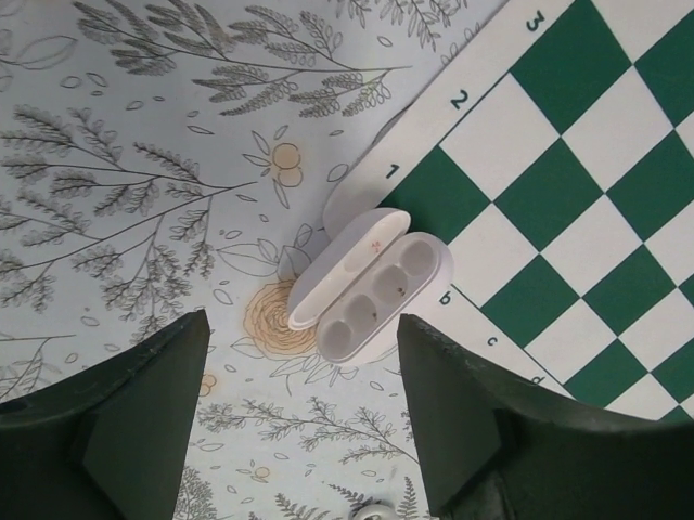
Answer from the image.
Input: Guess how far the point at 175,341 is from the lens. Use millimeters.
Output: 111
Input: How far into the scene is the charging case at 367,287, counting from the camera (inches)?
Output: 7.3
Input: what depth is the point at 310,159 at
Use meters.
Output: 0.180
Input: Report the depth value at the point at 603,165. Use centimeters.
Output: 20.7
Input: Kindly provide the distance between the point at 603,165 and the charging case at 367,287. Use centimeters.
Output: 11.5
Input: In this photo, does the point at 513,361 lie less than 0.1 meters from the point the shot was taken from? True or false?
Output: False.
